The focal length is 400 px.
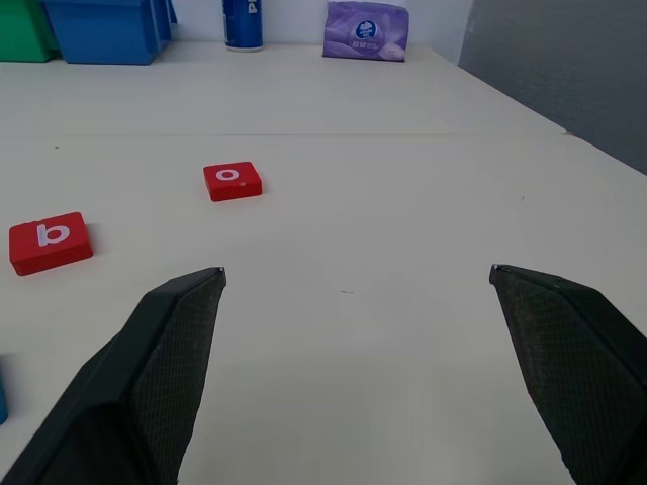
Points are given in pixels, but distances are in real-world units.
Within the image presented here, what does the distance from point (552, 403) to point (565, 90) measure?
2.083 feet

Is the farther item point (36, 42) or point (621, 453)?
point (36, 42)

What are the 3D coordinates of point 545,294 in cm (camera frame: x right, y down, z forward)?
(4.6, 1.1, 8.0)

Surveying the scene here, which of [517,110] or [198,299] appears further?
[517,110]

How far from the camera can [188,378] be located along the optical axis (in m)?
0.078

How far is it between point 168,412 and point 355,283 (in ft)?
0.462

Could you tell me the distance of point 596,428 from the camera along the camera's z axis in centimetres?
6.6

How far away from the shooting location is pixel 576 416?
71 mm

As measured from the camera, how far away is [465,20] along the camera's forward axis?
2.370 feet

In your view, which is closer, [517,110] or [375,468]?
[375,468]

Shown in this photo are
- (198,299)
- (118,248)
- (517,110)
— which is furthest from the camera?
(517,110)

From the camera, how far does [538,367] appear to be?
0.274 ft

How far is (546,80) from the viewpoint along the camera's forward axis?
0.599 meters

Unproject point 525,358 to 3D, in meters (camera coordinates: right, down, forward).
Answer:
(0.047, 0.026, 0.089)

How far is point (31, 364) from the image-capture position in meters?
0.157

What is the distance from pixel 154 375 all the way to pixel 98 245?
18.6cm

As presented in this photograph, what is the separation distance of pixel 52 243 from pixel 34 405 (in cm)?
9.1

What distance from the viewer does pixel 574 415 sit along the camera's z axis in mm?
72

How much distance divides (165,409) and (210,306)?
0.029m

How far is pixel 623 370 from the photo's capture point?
0.060 meters

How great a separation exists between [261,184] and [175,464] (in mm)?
212

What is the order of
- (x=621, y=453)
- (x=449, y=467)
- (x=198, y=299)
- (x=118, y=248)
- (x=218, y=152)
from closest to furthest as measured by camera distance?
(x=621, y=453)
(x=198, y=299)
(x=449, y=467)
(x=118, y=248)
(x=218, y=152)

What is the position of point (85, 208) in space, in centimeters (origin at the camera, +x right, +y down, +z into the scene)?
(-14.6, -2.1, 24.9)
